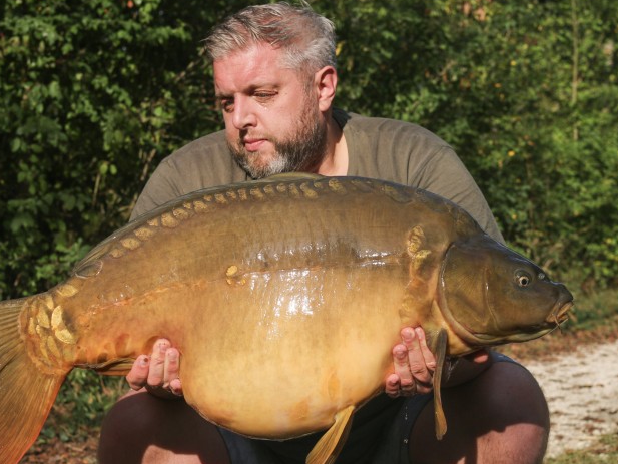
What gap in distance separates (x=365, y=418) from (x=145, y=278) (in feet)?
2.48

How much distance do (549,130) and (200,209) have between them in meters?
8.98

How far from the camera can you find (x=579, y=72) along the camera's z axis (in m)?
13.8

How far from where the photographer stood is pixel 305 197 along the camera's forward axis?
2.27m

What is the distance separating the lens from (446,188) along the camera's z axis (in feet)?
9.25

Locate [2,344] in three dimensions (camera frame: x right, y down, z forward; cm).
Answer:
(-65, 24, 220)

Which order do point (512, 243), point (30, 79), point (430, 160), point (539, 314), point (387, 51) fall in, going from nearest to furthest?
point (539, 314), point (430, 160), point (30, 79), point (387, 51), point (512, 243)

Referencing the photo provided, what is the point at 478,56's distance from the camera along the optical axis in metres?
9.59

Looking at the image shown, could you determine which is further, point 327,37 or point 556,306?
point 327,37

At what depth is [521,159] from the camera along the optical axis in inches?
404

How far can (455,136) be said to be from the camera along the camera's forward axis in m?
8.99

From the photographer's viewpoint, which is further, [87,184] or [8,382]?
[87,184]

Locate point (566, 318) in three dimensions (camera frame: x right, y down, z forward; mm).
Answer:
(548, 184, 2253)

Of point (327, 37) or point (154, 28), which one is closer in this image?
point (327, 37)

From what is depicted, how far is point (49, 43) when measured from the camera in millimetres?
5922

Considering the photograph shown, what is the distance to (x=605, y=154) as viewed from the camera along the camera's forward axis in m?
11.3

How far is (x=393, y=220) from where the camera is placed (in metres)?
2.23

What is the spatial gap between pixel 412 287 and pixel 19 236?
4150 mm

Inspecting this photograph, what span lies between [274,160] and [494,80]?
23.8 feet

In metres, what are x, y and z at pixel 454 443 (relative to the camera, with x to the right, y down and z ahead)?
(0.36, 0.52, 2.60)

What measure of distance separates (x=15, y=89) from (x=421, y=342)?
4.30m

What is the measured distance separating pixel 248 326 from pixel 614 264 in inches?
393

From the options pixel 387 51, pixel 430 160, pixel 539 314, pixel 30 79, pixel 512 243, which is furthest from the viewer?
pixel 512 243
